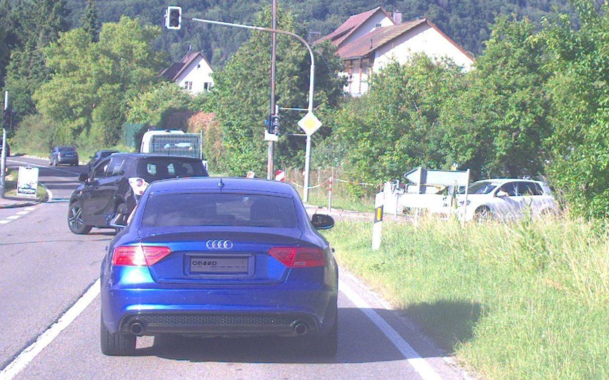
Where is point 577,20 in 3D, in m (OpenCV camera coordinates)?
(3.74, -2.31, 23.73)

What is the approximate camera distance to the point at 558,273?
19.6 m

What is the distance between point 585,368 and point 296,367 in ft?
8.35

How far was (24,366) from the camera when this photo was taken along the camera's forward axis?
12.7 metres

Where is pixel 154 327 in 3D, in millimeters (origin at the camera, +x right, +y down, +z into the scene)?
(-1076, 986, 12502)

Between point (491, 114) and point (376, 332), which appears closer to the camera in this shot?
point (376, 332)

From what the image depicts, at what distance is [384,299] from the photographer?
19.4 meters

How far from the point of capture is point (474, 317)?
15650 mm

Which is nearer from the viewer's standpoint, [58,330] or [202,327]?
[202,327]

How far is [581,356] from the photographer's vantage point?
11.7m

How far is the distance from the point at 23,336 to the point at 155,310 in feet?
9.19

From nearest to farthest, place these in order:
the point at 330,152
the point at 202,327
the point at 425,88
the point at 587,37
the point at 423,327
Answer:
the point at 202,327 < the point at 423,327 < the point at 587,37 < the point at 425,88 < the point at 330,152

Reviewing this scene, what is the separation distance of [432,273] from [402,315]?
2953 mm

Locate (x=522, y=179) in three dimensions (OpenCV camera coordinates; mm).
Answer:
(6383, -307, 50760)

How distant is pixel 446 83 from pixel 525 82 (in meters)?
13.2

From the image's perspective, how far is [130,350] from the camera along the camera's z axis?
1294 centimetres

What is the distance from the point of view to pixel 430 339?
1500 cm

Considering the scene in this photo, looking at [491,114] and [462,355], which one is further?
[491,114]

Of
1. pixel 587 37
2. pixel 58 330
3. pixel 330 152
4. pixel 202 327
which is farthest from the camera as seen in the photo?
pixel 330 152

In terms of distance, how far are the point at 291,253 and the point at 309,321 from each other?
49 cm

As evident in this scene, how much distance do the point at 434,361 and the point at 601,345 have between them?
4.48 ft

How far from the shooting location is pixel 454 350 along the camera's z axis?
14176 mm

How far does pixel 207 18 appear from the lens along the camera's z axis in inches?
2260
